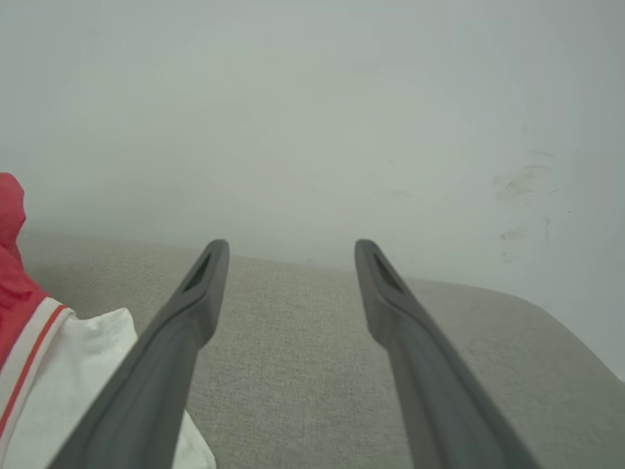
depth of the spot at (325, 292)
(in millimeters) Number only.
Answer:
381
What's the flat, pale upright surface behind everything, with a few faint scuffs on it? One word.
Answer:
Wall
From where the camera stands, is the spot at (211, 18) or the spot at (125, 215) closer?
Answer:
spot at (211, 18)
I want to know how far the pale wall located at (290, 116) is from the spot at (211, 18). (in millimeters) Number only.
Answer:
190
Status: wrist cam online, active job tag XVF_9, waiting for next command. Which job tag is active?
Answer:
XVF_9
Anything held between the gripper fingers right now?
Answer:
No, the fingers are open with nothing between them.
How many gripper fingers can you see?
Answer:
Two fingers
does the pale wall located at (290, 116) sit closer to the lens than the spot at (525, 311) does
Answer:
No.
